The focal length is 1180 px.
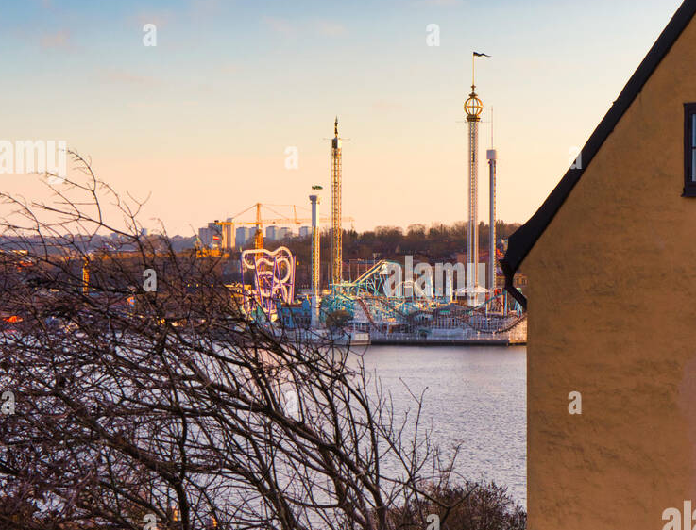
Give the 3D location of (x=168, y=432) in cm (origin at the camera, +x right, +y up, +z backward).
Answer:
(-53, -50, -356)

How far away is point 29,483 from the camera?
3260mm

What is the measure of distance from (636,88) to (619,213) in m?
1.27

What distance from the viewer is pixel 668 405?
1145cm

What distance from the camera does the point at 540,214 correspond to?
12.8 m

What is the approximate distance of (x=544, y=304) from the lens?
12.8 metres

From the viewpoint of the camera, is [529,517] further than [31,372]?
Yes

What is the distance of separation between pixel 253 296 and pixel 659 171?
26.4ft

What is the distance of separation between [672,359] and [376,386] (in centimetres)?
679

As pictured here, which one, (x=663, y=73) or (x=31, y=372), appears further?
(x=663, y=73)

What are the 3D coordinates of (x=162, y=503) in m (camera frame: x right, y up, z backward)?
(-0.55, -0.71, -3.55)

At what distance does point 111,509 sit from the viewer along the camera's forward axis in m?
3.36

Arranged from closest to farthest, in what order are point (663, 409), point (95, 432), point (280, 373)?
point (95, 432) < point (280, 373) < point (663, 409)

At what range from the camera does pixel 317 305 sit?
6.22 metres

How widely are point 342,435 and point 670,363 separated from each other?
8153 millimetres

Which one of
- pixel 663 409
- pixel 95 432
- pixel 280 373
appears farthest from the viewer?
pixel 663 409

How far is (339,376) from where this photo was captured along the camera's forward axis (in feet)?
13.4

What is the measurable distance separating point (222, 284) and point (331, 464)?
72 centimetres

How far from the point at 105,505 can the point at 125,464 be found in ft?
0.43

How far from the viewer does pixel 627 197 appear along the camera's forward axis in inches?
470

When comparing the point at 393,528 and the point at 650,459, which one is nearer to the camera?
the point at 393,528

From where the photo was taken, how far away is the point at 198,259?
414 centimetres

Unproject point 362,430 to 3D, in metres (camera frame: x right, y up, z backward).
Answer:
(0.05, -0.59, -4.23)
